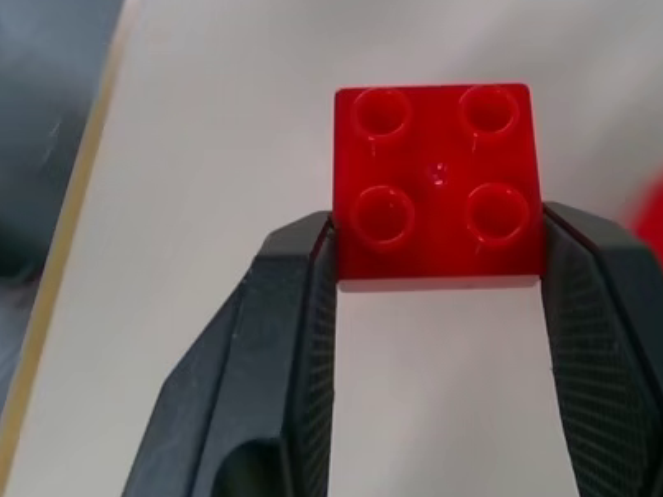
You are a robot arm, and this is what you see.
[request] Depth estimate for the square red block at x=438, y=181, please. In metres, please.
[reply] 0.095 m
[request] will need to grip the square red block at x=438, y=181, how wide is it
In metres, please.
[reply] 0.030 m
